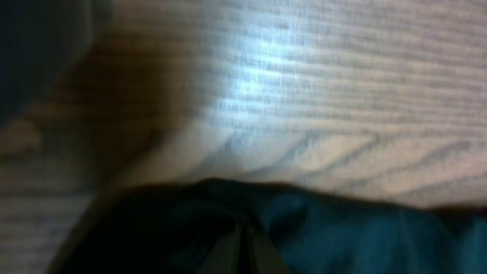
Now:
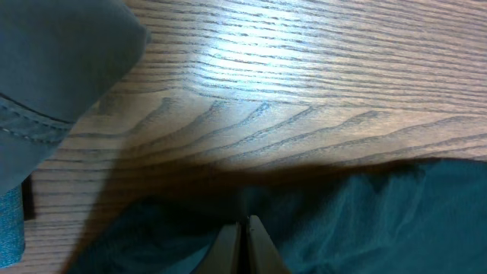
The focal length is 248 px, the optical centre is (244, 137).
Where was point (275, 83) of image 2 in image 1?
[326, 103]
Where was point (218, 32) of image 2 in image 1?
[242, 22]
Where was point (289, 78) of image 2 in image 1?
[348, 95]
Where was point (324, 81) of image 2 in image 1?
[398, 98]
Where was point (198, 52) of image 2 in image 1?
[209, 54]
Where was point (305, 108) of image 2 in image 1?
[369, 139]
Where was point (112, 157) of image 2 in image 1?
[69, 224]
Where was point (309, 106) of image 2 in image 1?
[374, 136]
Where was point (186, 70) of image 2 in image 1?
[189, 84]
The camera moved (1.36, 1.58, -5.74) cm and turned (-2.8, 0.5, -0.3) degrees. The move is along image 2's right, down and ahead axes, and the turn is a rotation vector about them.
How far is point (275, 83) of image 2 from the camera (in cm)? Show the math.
In image 1: (326, 103)
Lens distortion: small
Without the rotation = (326, 103) rotated by (2.8, -0.5, 0.3) degrees = (324, 91)
Shift in x = 324 - 275 = 49 px
Pixels from centre = 324 - 244 = 80 px
Depth = (focal length · move right - pixels from centre · move ahead) / shift = (248 · 1.36 - 80 · (-5.74)) / 49 = (337.28 - (-459.2)) / 49 = 796.48 / 49 = 16.3 cm
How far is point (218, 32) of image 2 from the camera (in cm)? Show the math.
In image 1: (242, 22)
Lens distortion: small
Without the rotation = (242, 22) rotated by (2.8, -0.5, 0.3) degrees = (240, 7)
Shift in y = 7 - 32 = -25 px
Pixels from centre = 7 - 137 = -130 px
Depth = (focal length · move down - pixels from centre · move ahead) / shift = (248 · 1.58 - (-130) · (-5.74)) / (-25) = (391.84 - 746.2) / (-25) = -354.36 / (-25) = 14.2 cm
